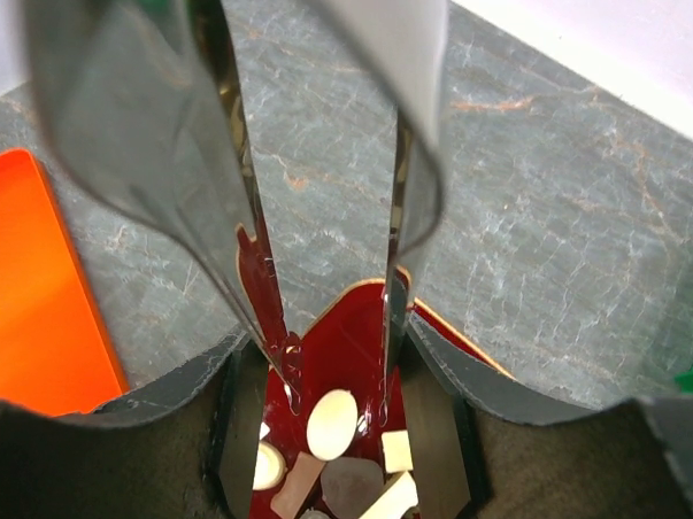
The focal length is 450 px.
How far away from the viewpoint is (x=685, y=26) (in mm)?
353

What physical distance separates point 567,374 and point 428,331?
0.699 feet

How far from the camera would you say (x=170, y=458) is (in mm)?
61

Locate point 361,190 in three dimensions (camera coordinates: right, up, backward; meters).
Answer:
(0.012, 0.055, -0.353)

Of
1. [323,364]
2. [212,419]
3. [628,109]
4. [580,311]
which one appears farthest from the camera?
[628,109]

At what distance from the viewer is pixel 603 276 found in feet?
1.063

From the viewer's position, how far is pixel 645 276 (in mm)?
324

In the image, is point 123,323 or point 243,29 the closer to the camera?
point 123,323

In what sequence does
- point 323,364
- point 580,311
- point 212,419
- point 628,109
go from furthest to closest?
point 628,109
point 580,311
point 323,364
point 212,419

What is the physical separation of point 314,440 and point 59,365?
17.7 cm

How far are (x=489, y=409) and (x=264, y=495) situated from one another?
0.224m

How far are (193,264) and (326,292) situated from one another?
9.9cm

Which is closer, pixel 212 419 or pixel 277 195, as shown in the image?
pixel 212 419

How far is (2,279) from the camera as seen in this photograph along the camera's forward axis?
315mm

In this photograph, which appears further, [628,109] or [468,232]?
[628,109]

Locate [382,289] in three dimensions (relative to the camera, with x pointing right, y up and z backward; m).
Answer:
(0.024, -0.020, -0.298)

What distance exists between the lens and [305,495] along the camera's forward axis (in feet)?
0.782

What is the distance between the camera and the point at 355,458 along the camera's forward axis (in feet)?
0.823

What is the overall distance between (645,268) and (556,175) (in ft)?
0.312

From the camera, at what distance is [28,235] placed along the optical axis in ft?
1.083

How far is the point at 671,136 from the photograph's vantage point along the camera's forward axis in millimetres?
382

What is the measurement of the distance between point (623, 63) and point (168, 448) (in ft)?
1.564

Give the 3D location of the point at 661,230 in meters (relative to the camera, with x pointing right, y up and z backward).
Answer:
(0.239, 0.022, -0.342)
